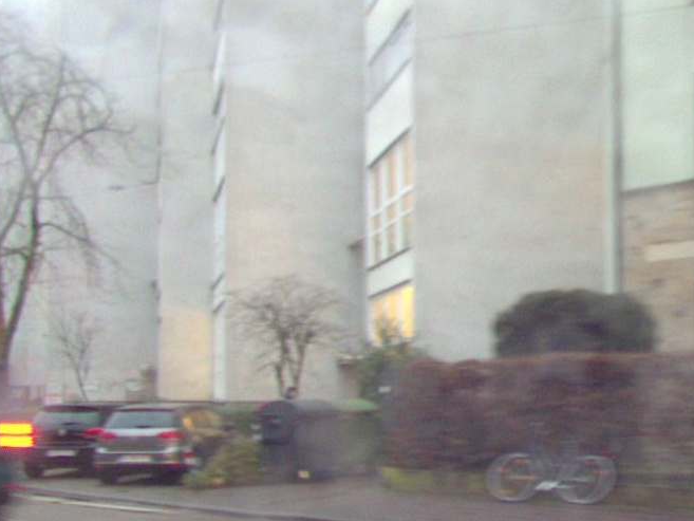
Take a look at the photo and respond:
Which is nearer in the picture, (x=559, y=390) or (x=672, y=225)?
(x=559, y=390)

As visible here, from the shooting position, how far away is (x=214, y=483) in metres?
18.5

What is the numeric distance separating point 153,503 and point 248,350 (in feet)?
49.6

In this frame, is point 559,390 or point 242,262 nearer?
point 559,390

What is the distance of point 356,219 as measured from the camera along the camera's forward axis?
109 feet

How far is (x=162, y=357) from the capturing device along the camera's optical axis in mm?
37067

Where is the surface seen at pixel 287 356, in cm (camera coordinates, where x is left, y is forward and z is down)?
(153, 2941, 254)

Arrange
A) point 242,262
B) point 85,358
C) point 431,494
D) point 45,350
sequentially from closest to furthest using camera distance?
1. point 431,494
2. point 242,262
3. point 85,358
4. point 45,350

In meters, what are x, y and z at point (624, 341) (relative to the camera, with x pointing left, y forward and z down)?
(-4.09, 15.18, 1.13)

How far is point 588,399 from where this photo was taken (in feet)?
44.0

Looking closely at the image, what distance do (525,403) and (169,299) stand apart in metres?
24.5

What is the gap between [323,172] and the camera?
33.2 m

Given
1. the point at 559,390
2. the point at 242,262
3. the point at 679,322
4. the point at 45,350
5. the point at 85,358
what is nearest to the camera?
the point at 559,390

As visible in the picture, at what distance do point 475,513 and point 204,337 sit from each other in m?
24.9

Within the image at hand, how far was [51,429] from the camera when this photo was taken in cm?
1202

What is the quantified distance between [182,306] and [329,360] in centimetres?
705

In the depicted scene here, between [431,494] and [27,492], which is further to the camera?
[431,494]

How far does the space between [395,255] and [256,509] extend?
13472mm

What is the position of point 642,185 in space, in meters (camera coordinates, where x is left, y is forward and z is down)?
(-5.75, 20.19, -1.48)

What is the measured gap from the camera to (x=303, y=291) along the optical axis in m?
32.6

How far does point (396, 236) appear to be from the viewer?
28013 millimetres

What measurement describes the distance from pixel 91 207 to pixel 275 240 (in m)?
14.3

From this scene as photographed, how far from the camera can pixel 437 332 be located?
25.8m
